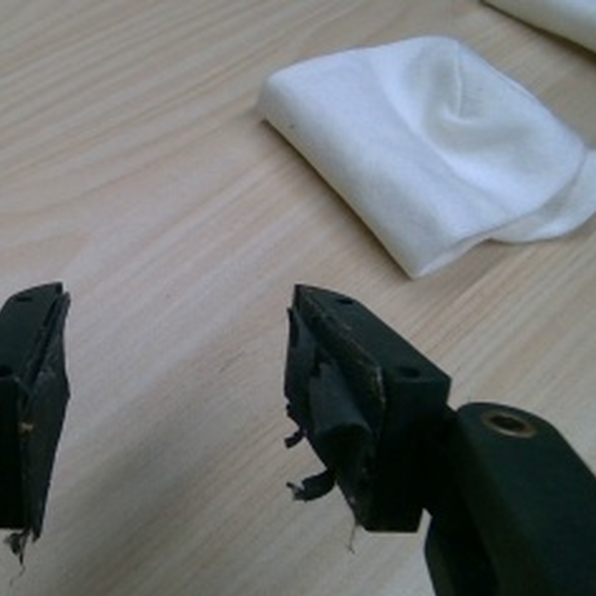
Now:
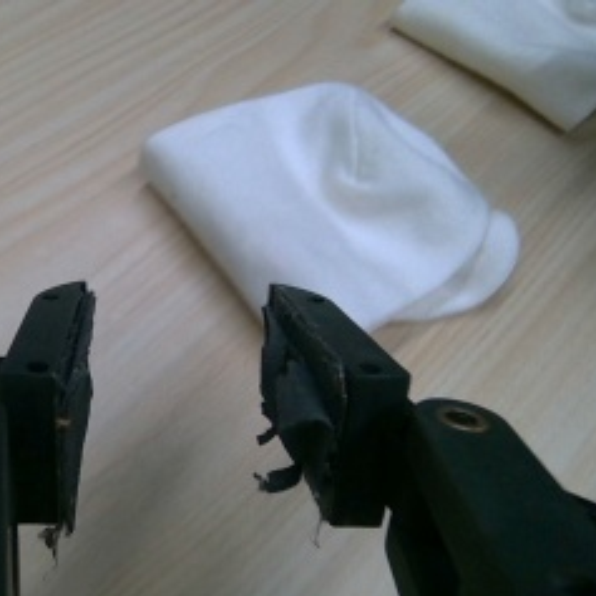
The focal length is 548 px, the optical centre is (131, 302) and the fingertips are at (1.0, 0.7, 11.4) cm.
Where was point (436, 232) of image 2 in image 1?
[533, 163]
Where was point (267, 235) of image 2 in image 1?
[383, 154]
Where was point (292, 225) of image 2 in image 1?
[401, 151]
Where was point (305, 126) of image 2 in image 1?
[409, 73]
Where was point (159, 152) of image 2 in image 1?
[280, 87]
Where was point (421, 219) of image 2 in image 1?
[520, 152]
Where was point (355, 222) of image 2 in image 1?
[456, 154]
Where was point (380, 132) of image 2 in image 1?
[484, 74]
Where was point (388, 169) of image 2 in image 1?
[491, 105]
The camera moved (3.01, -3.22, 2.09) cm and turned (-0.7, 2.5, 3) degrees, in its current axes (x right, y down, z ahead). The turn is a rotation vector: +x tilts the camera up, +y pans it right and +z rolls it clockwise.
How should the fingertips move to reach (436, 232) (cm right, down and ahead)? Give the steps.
In image 1: (533, 163)
Lens distortion: small
With the camera's turn undone = (533, 163) rotated by (0.7, -2.5, -3) degrees = (491, 140)
Parallax in y = 140 - 232 = -92 px
Pixels from centre = 140 - 302 = -162 px
Depth = (focal length * move down - pixels from centre * move ahead) / parallax = (548 * (-3.22) - (-162) * 2.09) / (-92) = (-1764.56 - (-338.58)) / (-92) = -1425.98 / (-92) = 15.5 cm
Right of the camera = (x - centre x) * depth / focal length = (436 - 131) * 15.5 / 548 = 8.6 cm
Down from the camera = (y - centre y) * depth / focal length = (232 - 302) * 15.5 / 548 = -2.0 cm
From the fingertips = (right, down, depth) - fingertips = (8.6, -2.0, 15.5) - (1.0, 0.7, 11.4) = (7.6, -2.7, 4.1) cm
Would closing now pinch that exact spot? no
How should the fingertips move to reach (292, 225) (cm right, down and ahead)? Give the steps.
In image 1: (401, 151)
Lens distortion: small
With the camera's turn undone = (401, 151) rotated by (0.7, -2.5, -3) degrees = (365, 134)
Parallax in y = 134 - 225 = -91 px
Pixels from centre = 134 - 302 = -168 px
Depth = (focal length * move down - pixels from centre * move ahead) / parallax = (548 * (-3.22) - (-168) * 2.09) / (-91) = (-1764.56 - (-351.12)) / (-91) = -1413.44 / (-91) = 15.5 cm
Right of the camera = (x - centre x) * depth / focal length = (292 - 131) * 15.5 / 548 = 4.6 cm
Down from the camera = (y - centre y) * depth / focal length = (225 - 302) * 15.5 / 548 = -2.2 cm
From the fingertips = (right, down, depth) - fingertips = (4.6, -2.2, 15.5) - (1.0, 0.7, 11.4) = (3.6, -2.9, 4.1) cm
Would closing now pinch that exact spot? no
